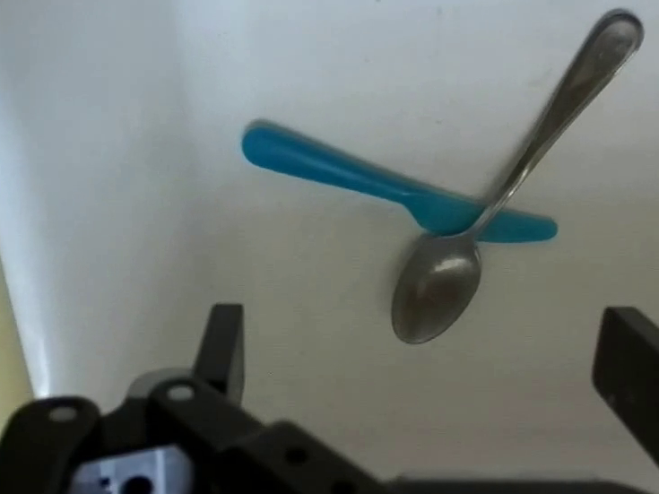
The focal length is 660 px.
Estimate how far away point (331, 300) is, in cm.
37.7
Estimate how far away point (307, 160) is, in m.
0.344
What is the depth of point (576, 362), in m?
0.376
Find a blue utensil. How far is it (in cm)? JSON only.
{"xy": [290, 154], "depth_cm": 34.4}
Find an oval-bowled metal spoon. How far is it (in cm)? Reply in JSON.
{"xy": [437, 286], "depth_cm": 36.0}
